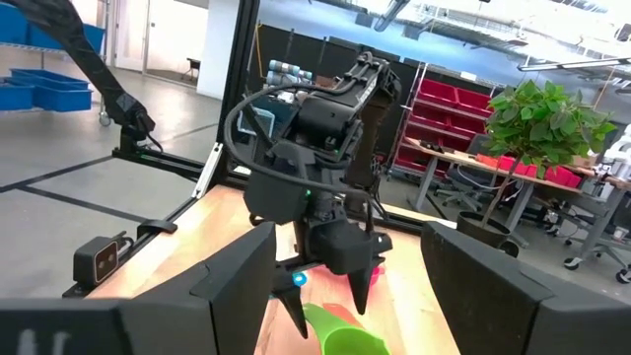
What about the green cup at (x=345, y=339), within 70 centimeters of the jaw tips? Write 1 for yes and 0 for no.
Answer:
1
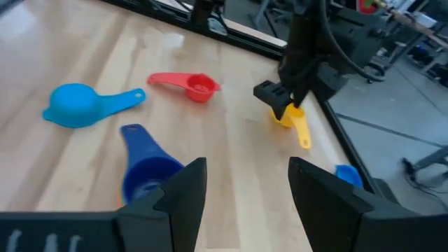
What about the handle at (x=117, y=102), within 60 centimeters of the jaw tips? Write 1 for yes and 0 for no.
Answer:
1
